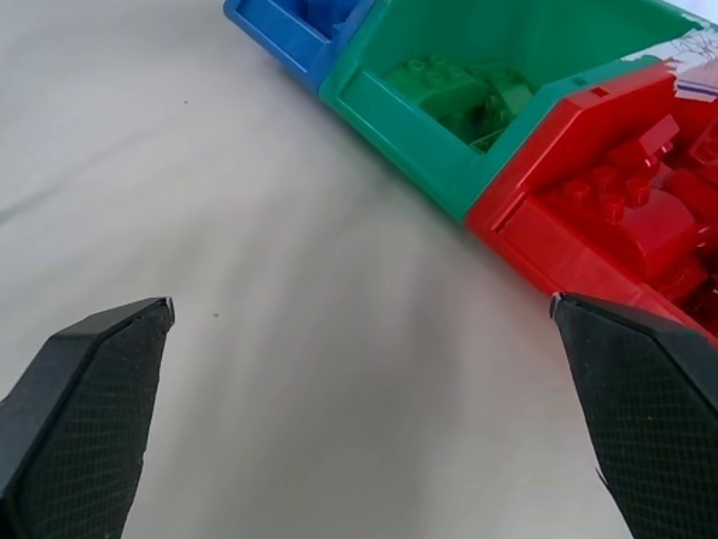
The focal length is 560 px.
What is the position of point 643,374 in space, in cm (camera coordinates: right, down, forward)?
(3.8, 1.4, 7.6)

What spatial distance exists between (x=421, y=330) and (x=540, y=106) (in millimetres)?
107

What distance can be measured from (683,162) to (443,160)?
124 millimetres

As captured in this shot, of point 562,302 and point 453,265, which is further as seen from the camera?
point 453,265

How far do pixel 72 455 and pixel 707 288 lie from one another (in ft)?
0.822

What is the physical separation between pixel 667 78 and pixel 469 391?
6.74 inches

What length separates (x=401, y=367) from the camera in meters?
0.229

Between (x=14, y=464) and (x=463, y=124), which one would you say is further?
(x=463, y=124)

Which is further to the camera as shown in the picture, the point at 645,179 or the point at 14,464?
the point at 645,179

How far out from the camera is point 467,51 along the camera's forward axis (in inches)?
13.35

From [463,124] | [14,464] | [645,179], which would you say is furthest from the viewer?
[463,124]

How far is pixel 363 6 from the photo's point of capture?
0.943 ft

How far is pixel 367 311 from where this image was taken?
24.7cm

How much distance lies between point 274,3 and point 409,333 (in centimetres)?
21.6

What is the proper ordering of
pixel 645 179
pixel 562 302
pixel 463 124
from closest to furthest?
pixel 562 302
pixel 645 179
pixel 463 124

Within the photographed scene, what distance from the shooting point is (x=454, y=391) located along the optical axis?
0.224 metres

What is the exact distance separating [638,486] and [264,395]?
0.518ft

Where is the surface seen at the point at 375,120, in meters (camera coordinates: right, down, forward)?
(0.008, -0.074, 0.280)

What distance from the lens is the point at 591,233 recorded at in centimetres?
23.2

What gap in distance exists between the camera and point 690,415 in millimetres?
67

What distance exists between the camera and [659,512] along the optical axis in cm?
7.3

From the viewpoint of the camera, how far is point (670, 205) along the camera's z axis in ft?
0.779

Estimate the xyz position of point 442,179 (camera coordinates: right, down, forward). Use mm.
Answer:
(38, -41, 257)
